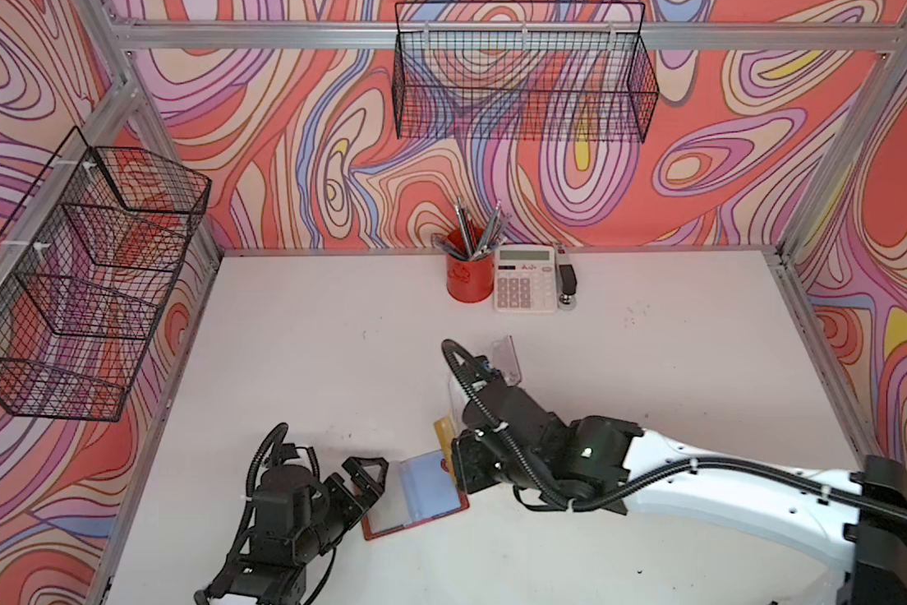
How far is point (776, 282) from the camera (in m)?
1.217
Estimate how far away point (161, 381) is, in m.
1.076
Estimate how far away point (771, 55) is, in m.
0.979
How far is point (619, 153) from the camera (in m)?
1.127
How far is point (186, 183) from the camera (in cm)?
87.5
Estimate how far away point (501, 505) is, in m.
0.899
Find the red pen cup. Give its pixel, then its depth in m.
(467, 281), 1.110 m
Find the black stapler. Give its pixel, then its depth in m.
(568, 281), 1.129 m
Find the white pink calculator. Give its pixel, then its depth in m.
(525, 277), 1.176 m
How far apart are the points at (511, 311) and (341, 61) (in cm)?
52.4
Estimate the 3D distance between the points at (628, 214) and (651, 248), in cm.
10.4
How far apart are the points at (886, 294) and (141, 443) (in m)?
1.260
